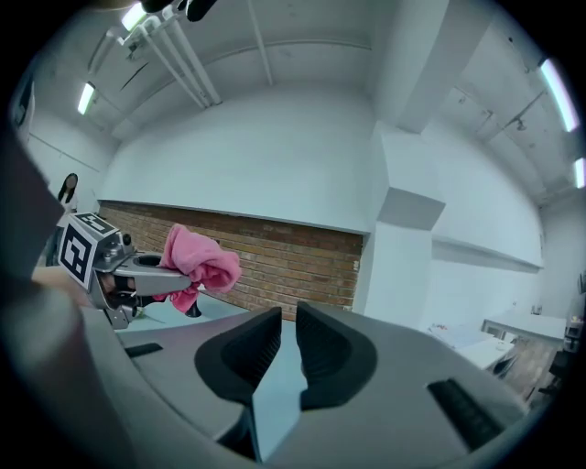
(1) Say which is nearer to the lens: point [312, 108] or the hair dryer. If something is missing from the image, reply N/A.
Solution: N/A
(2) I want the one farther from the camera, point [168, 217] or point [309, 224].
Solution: Probably point [168, 217].
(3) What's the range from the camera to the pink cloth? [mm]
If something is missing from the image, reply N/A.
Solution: 138 mm, roughly.
